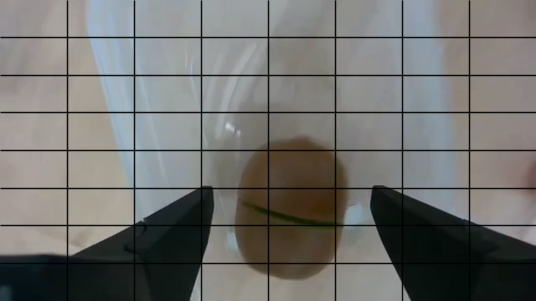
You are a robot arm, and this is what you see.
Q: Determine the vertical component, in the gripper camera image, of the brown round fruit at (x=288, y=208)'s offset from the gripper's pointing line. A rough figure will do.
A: 3 mm down
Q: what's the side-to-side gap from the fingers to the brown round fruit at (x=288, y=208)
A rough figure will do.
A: 3 mm to the left
